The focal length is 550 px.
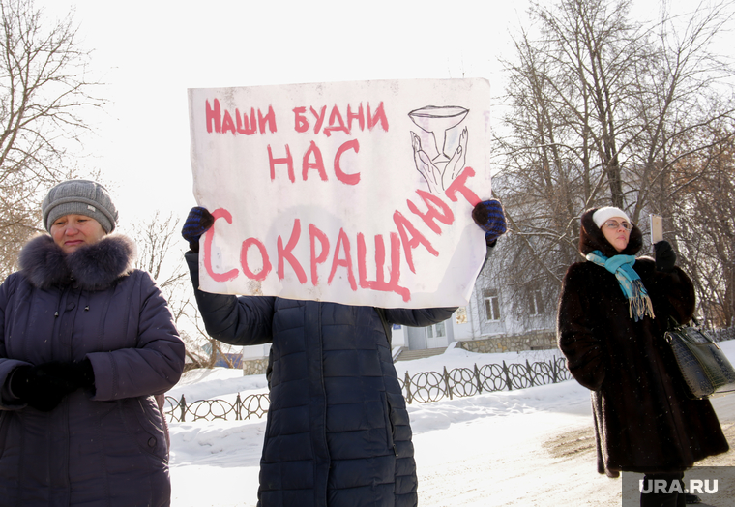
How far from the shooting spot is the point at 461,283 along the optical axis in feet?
7.20

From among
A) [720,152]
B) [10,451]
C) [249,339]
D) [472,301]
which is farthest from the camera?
[472,301]

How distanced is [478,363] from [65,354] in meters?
22.9

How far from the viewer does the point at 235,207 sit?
7.42ft

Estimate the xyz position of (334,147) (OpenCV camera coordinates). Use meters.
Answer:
(-0.14, -0.45, 2.31)

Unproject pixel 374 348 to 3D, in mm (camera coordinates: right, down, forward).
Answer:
(30, 398, 2287)

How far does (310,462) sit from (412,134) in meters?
1.38

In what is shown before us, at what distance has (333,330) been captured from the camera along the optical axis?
227 cm

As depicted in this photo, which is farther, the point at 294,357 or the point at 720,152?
the point at 720,152

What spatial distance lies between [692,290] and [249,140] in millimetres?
2677

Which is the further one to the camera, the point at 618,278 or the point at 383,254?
the point at 618,278

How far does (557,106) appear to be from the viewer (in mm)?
14852

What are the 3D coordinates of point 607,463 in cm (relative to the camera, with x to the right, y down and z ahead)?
(134, 118, 306)

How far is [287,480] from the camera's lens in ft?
6.92

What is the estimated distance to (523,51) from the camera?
14.9 metres

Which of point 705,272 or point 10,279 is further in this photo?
point 705,272

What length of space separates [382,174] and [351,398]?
0.92 metres

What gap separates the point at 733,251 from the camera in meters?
13.8

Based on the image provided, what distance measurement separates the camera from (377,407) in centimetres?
217

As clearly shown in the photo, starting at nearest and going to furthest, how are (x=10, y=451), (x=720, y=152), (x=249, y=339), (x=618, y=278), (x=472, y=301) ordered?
(x=10, y=451)
(x=249, y=339)
(x=618, y=278)
(x=720, y=152)
(x=472, y=301)

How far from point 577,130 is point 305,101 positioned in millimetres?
13757

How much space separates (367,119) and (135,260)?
116cm

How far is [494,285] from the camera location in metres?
15.4
